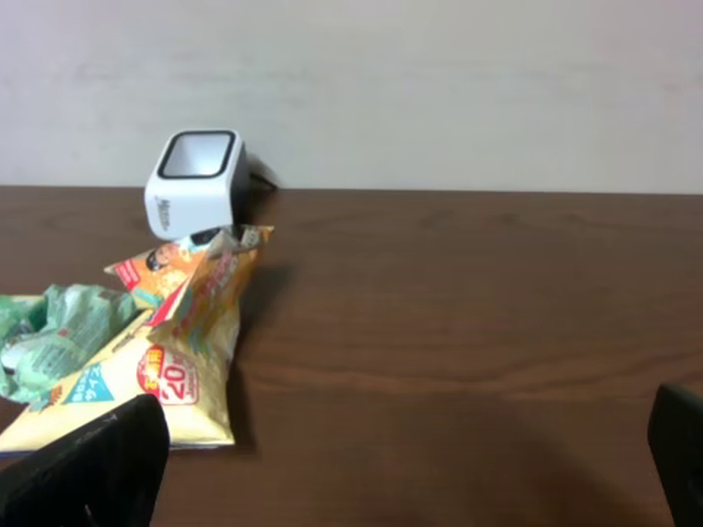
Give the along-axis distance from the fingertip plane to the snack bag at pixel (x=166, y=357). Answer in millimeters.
144mm
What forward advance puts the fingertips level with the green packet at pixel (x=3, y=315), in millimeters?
219mm
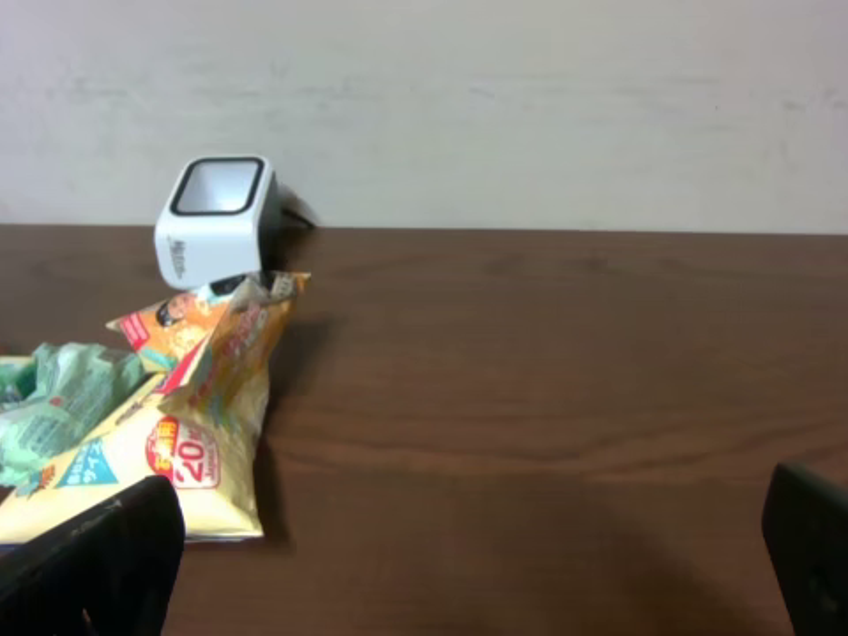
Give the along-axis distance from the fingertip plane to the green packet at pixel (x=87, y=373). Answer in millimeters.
227mm
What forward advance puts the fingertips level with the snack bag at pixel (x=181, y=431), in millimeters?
144mm
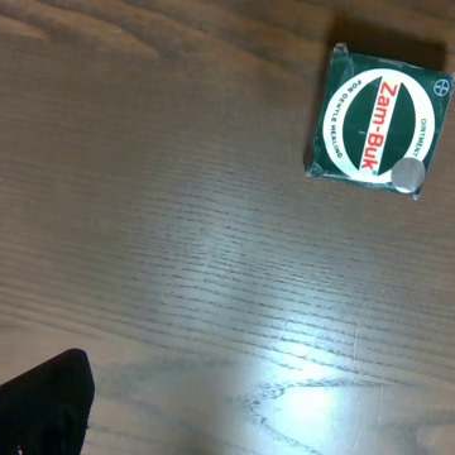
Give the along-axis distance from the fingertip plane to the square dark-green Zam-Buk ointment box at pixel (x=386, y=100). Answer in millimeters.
136mm
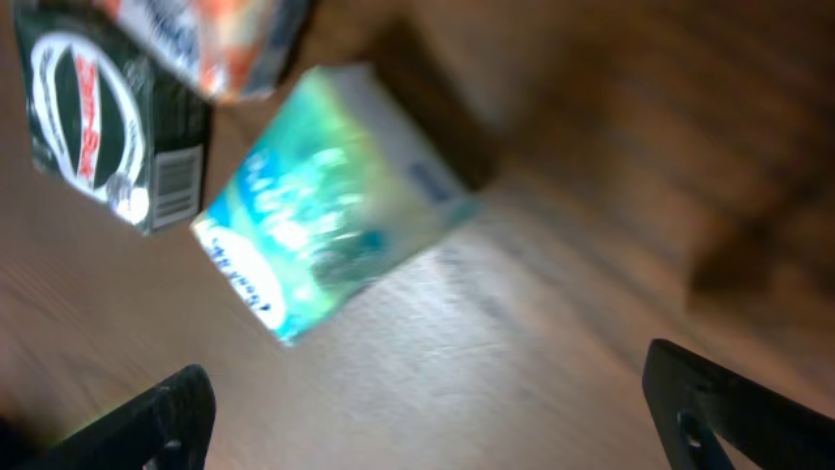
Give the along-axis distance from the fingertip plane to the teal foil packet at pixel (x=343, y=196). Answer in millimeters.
22mm
